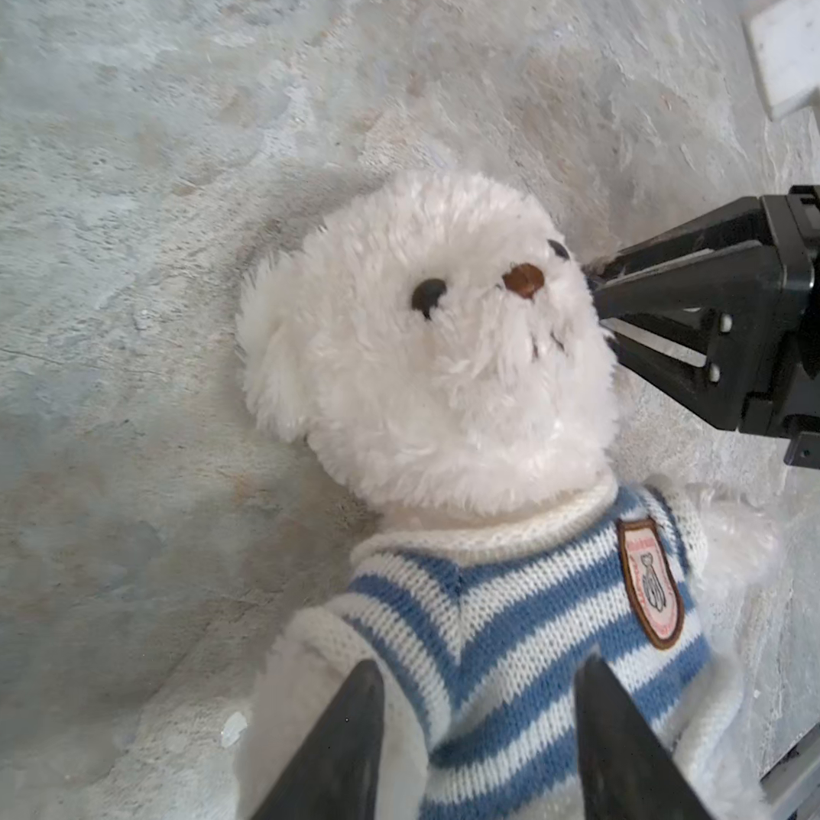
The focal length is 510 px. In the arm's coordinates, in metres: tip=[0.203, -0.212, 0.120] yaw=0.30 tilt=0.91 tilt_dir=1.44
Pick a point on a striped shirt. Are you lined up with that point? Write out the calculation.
Striped shirt: pixel (481, 633)
Where the gripper would land, going straight down: (409, 666)
Gap right in the image ≈ 0.020 m
Gap up in the image ≈ 0.005 m
Image right, in the arm's axes = (cos(yaw), sin(yaw)) = (cos(0.30), sin(0.30)) = (0.955, 0.296)
Image up, in the arm's axes = (-sin(yaw), cos(yaw)) = (-0.296, 0.955)
Move = gap right · image right + gap up · image up = 0.020 · (0.955, 0.296) + 0.005 · (-0.296, 0.955) = (0.018, 0.011) m
New position = tip + move = (0.203, -0.212) + (0.018, 0.011) = (0.221, -0.201) m
Distance to move = √(0.018² + 0.011²) = 0.021 m
Lined up (within 0.02 m)? 0.021 ≥ 0.02, so no
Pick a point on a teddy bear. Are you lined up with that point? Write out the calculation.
Teddy bear: pixel (424, 340)
Where the gripper would land, going straight down: (409, 666)
Gap right in the image ≈ 0.006 m
Gap up in the image ≈ 0.084 m
Image right, in the arm's axes = (cos(yaw), sin(yaw)) = (cos(0.30), sin(0.30)) = (0.955, 0.296)
Image up, in the arm's axes = (-sin(yaw), cos(yaw)) = (-0.296, 0.955)
Move = gap right · image right + gap up · image up = 0.006 · (0.955, 0.296) + 0.084 · (-0.296, 0.955) = (-0.019, 0.082) m
New position = tip + move = (0.203, -0.212) + (-0.019, 0.082) = (0.184, -0.130) m
Distance to move = √((-0.019)² + 0.082²) = 0.084 m
Lined up (within 0.02 m)? 0.084 ≥ 0.02, so no
